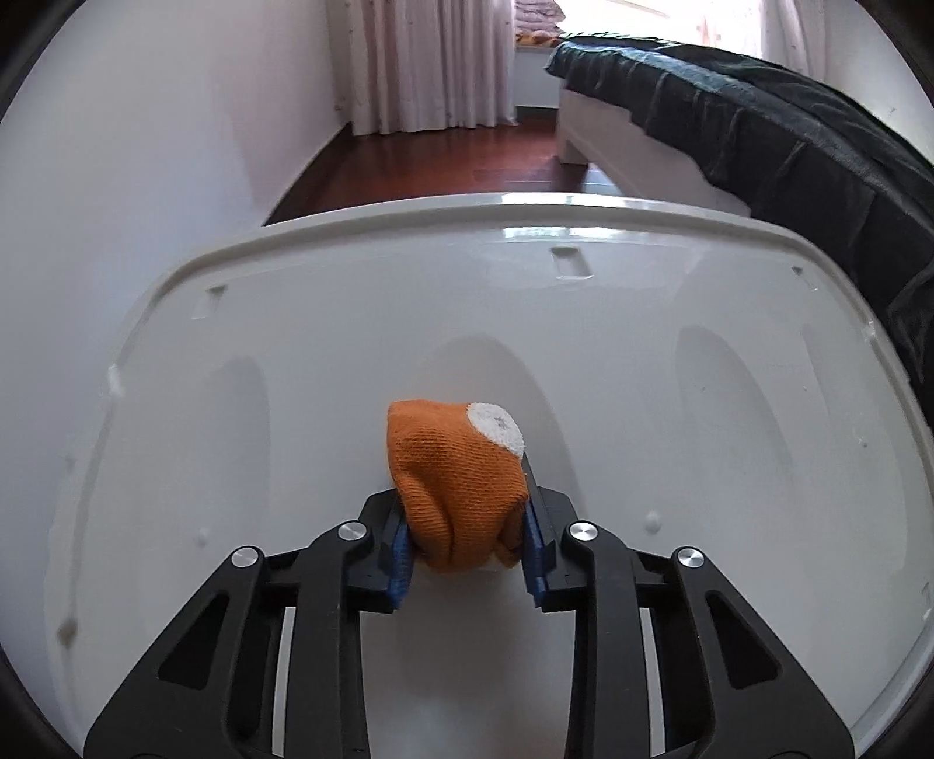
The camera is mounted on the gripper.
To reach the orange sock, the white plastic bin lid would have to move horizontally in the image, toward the left.
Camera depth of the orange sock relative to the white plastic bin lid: closer.
